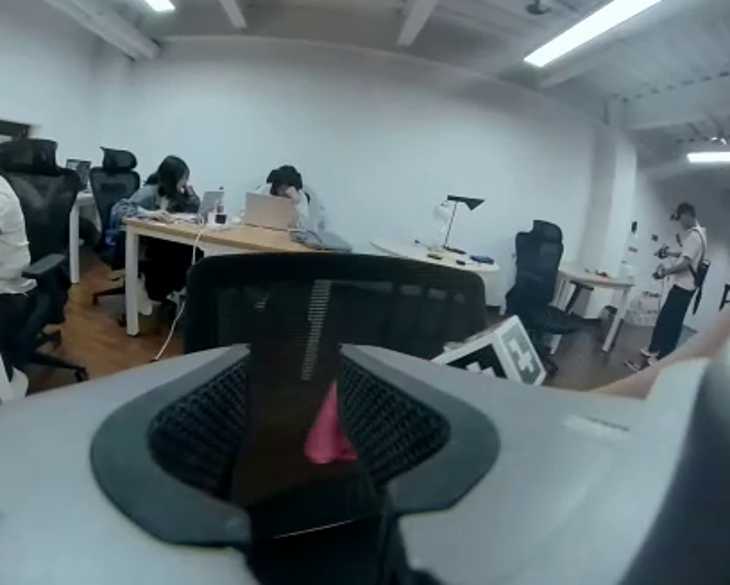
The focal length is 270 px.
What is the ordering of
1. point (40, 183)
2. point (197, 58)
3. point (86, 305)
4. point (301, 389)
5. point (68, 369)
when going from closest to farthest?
1. point (301, 389)
2. point (40, 183)
3. point (68, 369)
4. point (86, 305)
5. point (197, 58)

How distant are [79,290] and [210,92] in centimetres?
224.3

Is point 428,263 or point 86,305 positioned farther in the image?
point 86,305

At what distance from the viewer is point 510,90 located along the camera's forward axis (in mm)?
2351

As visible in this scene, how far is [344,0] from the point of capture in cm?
162.9

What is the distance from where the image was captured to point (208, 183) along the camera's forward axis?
2205 mm

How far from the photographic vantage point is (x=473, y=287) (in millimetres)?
488

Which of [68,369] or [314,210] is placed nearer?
[68,369]

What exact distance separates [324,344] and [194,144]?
2757mm

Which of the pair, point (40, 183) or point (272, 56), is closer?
point (40, 183)

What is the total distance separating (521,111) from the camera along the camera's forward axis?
245.2 cm

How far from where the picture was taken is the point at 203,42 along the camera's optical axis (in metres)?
1.64

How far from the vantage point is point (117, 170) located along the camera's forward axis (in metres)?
1.21

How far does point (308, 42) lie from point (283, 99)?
0.65 meters

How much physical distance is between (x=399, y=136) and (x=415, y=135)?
0.17 metres

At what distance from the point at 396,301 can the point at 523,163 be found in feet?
10.15

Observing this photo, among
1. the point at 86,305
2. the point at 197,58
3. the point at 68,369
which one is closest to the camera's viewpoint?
the point at 68,369

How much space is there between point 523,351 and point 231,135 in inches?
109.33

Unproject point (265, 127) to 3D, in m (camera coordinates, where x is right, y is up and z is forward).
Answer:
(-0.892, 1.551, 2.113)

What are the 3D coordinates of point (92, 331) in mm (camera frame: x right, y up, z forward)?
(-1567, -351, 1131)

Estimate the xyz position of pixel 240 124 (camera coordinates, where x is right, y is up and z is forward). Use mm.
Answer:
(-1144, 1600, 2054)

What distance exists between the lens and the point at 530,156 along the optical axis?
8.663 ft

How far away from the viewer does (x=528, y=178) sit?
2719 mm
